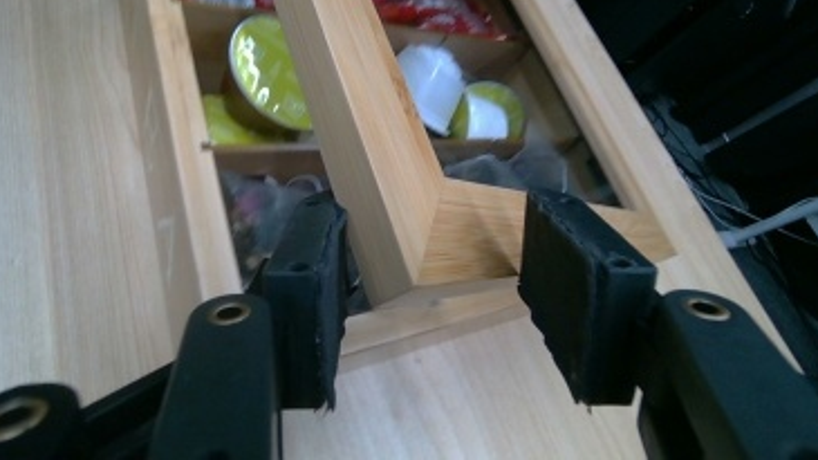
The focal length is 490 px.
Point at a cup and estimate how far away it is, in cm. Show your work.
Location: (431, 72)
Edge pixels: (421, 45), (450, 118)
Apparent size = sqrt((450 - 421)**2 + (118 - 45)**2) = 79 px
Physical size ~ 4.0 cm
Distance from the camera = focal length * physical size / apparent size = 490 * 4.0 / 79 = 24.8 cm
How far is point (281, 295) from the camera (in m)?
0.07
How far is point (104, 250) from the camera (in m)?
0.20
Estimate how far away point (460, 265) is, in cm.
10.5
